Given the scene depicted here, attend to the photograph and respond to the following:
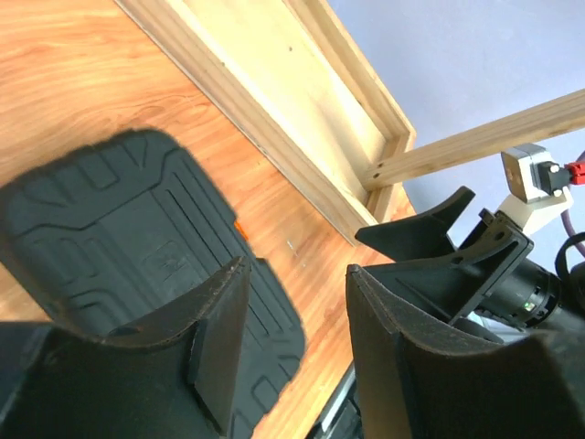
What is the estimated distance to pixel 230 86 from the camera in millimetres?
368

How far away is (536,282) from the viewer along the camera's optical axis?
28.8 cm

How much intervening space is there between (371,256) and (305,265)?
14.1 cm

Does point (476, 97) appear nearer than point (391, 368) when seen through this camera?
No

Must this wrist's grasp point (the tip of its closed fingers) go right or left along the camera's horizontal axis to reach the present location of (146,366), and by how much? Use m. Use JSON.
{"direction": "left", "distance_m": 0.021}

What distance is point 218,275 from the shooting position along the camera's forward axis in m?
0.12

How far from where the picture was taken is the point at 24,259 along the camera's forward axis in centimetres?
20.3

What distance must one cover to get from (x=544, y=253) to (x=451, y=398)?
27.84 inches

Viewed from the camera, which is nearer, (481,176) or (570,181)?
(570,181)

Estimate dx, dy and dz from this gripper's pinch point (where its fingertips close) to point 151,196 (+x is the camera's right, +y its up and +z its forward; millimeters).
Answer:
(-107, 38, 112)

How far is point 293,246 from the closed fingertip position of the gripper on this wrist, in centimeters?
28.9

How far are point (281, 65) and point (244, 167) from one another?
0.17 metres

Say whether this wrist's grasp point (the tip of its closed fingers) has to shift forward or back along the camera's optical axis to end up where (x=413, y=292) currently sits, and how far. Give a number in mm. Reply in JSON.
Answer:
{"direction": "forward", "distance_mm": 125}

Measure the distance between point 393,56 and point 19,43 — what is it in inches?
19.71

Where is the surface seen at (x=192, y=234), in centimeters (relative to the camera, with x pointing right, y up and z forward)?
(-8.2, -0.9, 27.7)

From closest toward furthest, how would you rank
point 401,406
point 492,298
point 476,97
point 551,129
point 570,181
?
point 401,406, point 570,181, point 492,298, point 551,129, point 476,97

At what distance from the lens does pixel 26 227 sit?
20.8cm

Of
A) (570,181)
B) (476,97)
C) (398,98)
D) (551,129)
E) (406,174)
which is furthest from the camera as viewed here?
(398,98)

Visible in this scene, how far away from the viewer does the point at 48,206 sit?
217 mm

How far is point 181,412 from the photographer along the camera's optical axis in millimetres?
69

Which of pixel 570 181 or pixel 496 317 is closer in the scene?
pixel 570 181

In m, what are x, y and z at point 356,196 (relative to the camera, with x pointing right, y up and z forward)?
(0.088, 0.040, 0.533)

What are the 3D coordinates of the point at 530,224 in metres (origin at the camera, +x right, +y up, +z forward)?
(0.180, -0.001, 0.273)

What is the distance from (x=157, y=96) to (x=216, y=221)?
6.05 inches

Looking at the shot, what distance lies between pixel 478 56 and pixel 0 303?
2.050 feet

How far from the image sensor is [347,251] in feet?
1.65

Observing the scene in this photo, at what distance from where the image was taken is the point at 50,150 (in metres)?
0.28
